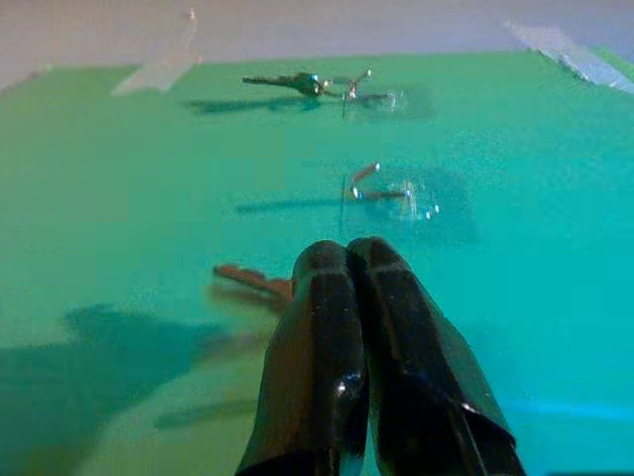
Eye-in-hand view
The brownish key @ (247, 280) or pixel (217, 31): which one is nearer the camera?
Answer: the brownish key @ (247, 280)
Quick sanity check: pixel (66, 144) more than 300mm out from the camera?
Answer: no
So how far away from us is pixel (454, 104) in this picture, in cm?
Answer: ~24.5cm
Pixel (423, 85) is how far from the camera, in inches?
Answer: ~10.5in
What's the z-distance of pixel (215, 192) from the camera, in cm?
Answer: ~19.5cm
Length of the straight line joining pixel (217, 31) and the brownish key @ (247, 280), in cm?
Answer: ~35.9cm
